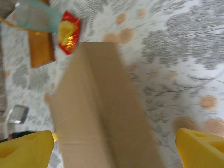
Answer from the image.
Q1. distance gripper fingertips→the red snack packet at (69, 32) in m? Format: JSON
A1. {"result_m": 0.324}

